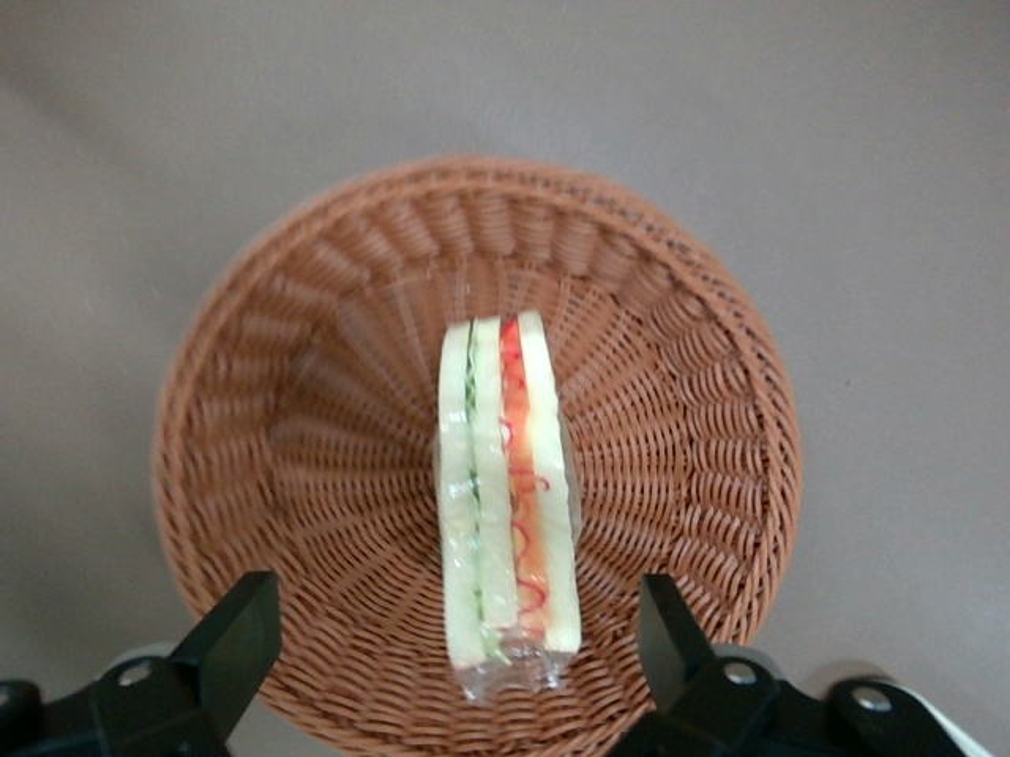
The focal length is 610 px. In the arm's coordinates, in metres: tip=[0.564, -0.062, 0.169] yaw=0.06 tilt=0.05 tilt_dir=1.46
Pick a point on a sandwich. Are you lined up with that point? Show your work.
Sandwich: pixel (505, 505)
Spot straight below the gripper: (474, 505)
Offset right in the picture: about 0.012 m
Offset up in the picture: about -0.001 m
Picture right, in the arm's axes = (cos(yaw), sin(yaw)) = (cos(0.06), sin(0.06)) = (0.998, 0.060)
Picture up, in the arm's axes = (-sin(yaw), cos(yaw)) = (-0.060, 0.998)
Move = offset right * picture right + offset up * picture up = 0.012 * (0.998, 0.060) + (-0.001) * (-0.060, 0.998) = (0.012, 0.000) m
Goal = tip + move = (0.564, -0.062) + (0.012, 0.000) = (0.576, -0.062) m
Length of the move = sqrt(0.012^2 + 0.000^2) = 0.012 m
Lined up (within 0.02 m)? 0.012 < 0.02, so yes
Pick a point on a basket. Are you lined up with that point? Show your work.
Basket: pixel (284, 410)
Spot straight below the gripper: (474, 505)
Offset right in the picture: about -0.102 m
Offset up in the picture: about 0.023 m
Picture right, in the arm's axes = (cos(yaw), sin(yaw)) = (cos(0.06), sin(0.06)) = (0.998, 0.060)
Picture up, in the arm's axes = (-sin(yaw), cos(yaw)) = (-0.060, 0.998)
Move = offset right * picture right + offset up * picture up = -0.102 * (0.998, 0.060) + 0.023 * (-0.060, 0.998) = (-0.103, 0.017) m
Goal = tip + move = (0.564, -0.062) + (-0.103, 0.017) = (0.461, -0.045) m
Length of the move = sqrt((-0.103)^2 + 0.017^2) = 0.104 m
Lined up (within 0.02 m)? 0.104 >= 0.02, so no
